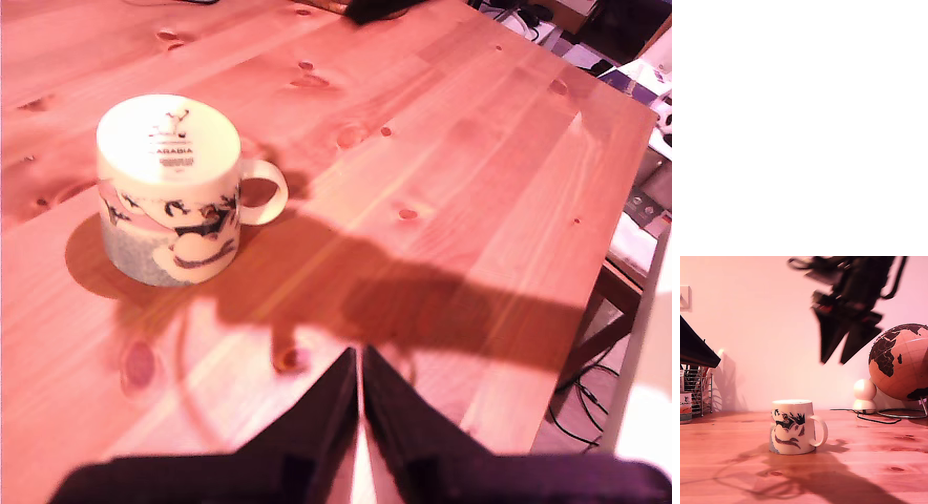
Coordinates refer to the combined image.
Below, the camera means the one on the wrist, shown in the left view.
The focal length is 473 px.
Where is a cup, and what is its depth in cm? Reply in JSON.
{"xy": [173, 189], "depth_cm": 23.8}
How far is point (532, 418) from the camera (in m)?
0.302
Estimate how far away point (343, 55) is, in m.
0.503
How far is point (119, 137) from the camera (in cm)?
24.3
